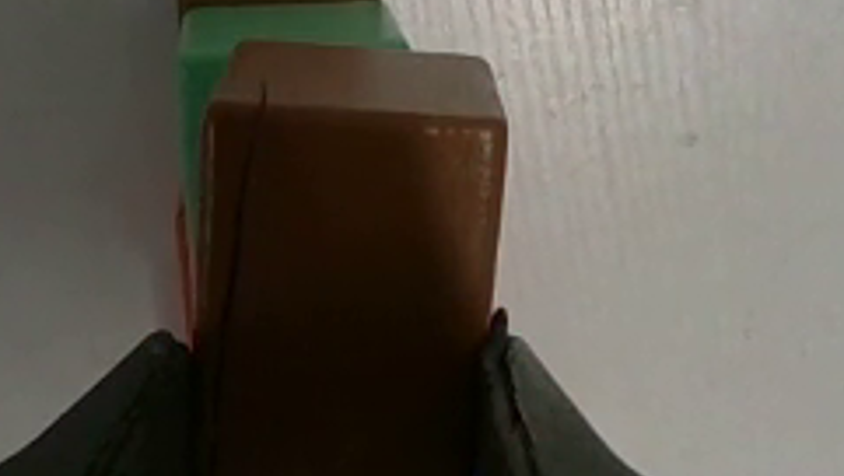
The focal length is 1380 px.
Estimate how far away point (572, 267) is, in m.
0.252
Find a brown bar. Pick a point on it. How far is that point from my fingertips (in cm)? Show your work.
Where the fingertips would meet: at (338, 362), depth ≈ 14.9 cm
Brown bar: at (351, 162), depth ≈ 12.9 cm
Ahead = object depth − fingertip depth = 12.9 − 14.9 = -2.0 cm
Right of the fingertips ≈ 0.2 cm
Down from the fingertips ≈ -2.1 cm
Straight-line distance = √(ahead² + right² + down²) = √((-2.0)² + 0.2² + (-2.1)²) = 2.9 cm
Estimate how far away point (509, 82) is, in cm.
23.8
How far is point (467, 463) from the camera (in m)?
0.140
